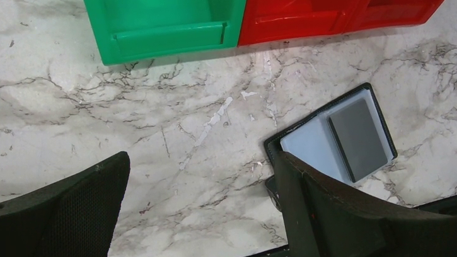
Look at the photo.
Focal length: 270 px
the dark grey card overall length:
9 centimeters.
